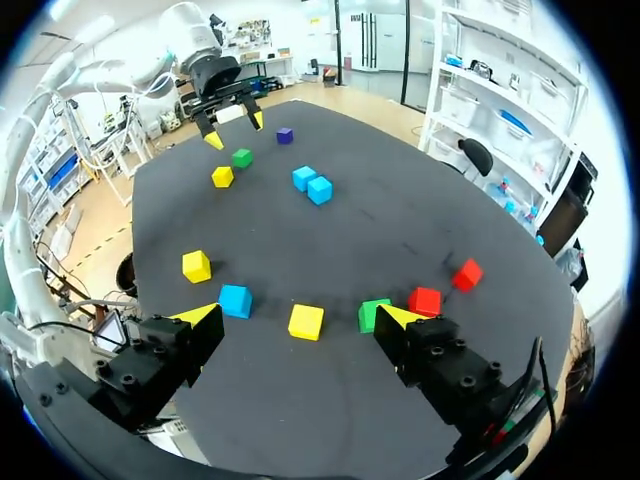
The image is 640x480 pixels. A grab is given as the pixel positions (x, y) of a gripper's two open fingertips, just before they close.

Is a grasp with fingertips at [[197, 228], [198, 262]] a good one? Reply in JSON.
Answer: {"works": false, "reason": "finger_hits_object"}

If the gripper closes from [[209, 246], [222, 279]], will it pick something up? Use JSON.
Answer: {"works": false, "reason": "slips"}

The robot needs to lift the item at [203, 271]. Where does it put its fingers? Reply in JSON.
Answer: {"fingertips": [[181, 274], [220, 261]]}

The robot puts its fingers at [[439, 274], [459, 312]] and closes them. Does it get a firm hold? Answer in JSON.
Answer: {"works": false, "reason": "misses"}

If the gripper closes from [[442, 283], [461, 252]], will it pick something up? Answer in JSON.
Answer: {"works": false, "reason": "slips"}

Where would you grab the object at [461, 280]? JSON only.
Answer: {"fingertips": [[453, 262], [473, 297]]}

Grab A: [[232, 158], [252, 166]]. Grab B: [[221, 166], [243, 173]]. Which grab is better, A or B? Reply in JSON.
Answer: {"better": "A", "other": "misses"}

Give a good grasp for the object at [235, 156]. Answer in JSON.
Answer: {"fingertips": [[234, 168], [253, 154]]}

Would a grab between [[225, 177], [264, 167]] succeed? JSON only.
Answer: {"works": false, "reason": "finger_hits_object"}

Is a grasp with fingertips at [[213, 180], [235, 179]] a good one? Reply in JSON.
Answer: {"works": true}

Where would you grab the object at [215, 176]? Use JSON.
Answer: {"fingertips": [[205, 186], [243, 175]]}

